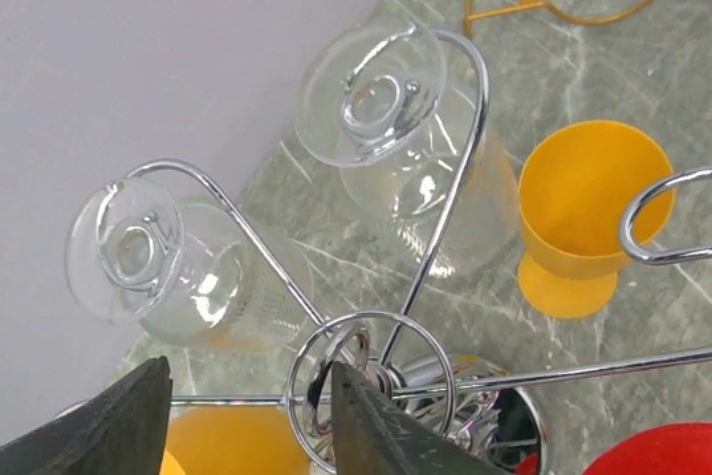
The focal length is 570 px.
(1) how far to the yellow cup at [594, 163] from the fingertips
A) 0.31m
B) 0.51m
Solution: A)
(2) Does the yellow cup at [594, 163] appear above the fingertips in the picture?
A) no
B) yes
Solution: B)
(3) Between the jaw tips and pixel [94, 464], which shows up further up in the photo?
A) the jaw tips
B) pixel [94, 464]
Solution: A)
